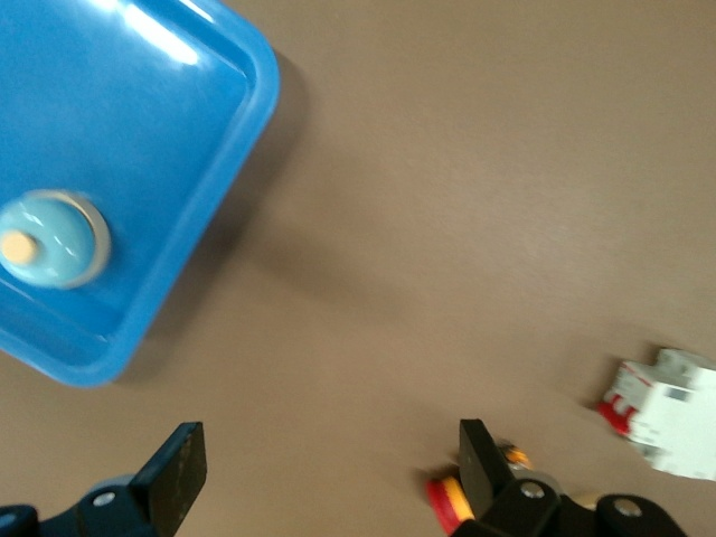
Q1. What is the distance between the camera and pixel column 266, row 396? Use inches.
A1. 12.8 inches

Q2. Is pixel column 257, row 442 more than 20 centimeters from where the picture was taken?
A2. Yep

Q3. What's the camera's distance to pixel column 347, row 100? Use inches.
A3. 11.0 inches

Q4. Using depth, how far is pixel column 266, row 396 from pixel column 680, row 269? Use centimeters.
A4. 30.8 centimeters

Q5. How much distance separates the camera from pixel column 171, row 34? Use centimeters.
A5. 27.0 centimeters

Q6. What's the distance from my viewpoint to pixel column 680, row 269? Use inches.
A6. 11.6 inches

